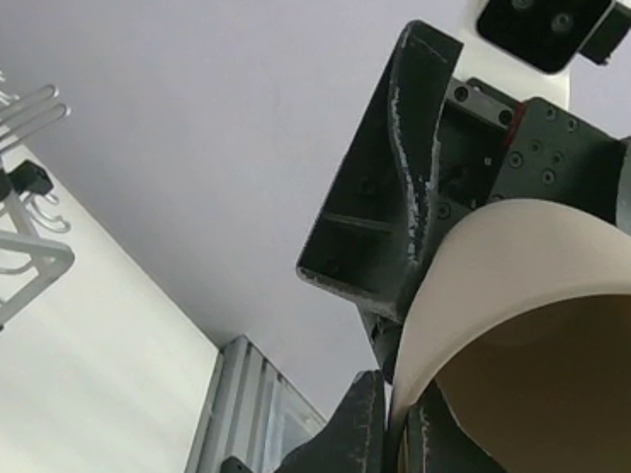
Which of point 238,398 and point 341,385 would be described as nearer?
point 238,398

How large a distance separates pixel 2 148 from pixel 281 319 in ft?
1.25

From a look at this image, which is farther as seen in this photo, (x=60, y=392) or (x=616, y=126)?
(x=616, y=126)

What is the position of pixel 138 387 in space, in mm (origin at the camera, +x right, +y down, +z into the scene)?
(-158, 136, 606)

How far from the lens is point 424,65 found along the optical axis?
0.766 ft

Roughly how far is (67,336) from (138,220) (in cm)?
22.7

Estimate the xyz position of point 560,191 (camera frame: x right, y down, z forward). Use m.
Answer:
(0.094, -0.017, 0.249)

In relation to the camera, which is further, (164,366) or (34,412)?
(164,366)

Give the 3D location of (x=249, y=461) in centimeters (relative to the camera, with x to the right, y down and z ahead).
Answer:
(-6.8, 23.2, 67.6)

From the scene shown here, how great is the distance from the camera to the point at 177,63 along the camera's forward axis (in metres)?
0.71

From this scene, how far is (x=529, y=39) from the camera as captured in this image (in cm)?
26.6

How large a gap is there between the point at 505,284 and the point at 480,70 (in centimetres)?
16.9

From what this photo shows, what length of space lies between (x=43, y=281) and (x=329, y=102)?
0.36 m

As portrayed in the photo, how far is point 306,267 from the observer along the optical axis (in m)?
0.23

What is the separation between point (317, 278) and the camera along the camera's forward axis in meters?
0.23

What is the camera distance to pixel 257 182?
2.474ft

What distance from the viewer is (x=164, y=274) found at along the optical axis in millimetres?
791

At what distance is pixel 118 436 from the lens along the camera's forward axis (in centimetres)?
54.5

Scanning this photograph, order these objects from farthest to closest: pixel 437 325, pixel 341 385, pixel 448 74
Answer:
pixel 341 385, pixel 448 74, pixel 437 325

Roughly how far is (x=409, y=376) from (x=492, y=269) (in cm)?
3.0

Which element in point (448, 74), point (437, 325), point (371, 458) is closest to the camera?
point (371, 458)

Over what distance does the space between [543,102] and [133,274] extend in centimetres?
54.6

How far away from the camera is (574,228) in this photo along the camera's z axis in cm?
14.0
